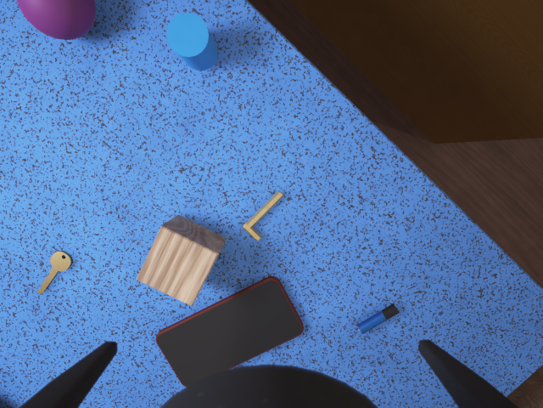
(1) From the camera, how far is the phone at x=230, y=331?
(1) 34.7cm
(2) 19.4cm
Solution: 1
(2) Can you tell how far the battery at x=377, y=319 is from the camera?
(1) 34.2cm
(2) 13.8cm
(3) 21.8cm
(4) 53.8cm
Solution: 1
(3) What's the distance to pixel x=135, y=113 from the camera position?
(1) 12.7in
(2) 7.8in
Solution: 1
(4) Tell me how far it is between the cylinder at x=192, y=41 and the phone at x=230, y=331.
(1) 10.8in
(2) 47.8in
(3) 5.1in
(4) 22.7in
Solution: 1
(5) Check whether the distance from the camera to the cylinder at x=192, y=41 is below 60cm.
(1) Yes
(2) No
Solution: 1
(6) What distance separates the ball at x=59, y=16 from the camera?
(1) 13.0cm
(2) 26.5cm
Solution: 2
